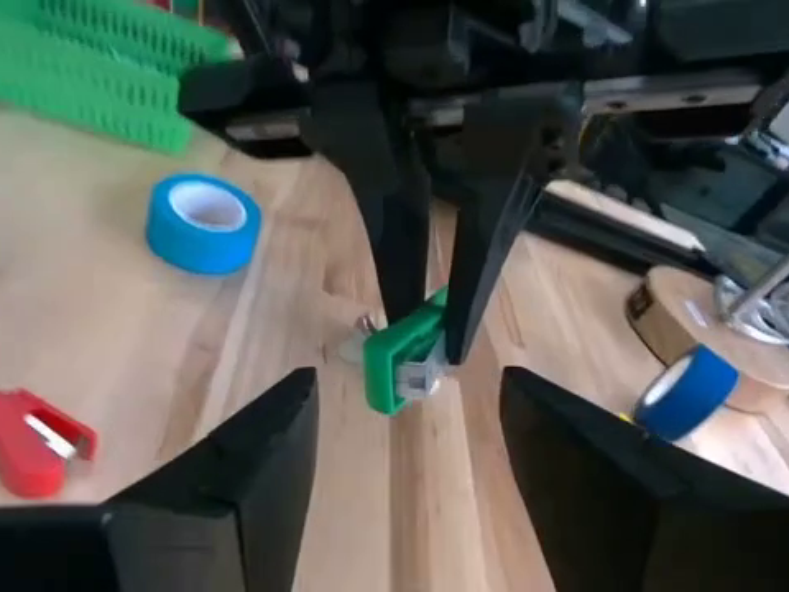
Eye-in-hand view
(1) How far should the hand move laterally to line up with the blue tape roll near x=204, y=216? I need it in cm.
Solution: 10.6 to the left
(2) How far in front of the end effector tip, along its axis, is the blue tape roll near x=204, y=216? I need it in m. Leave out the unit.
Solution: 0.209
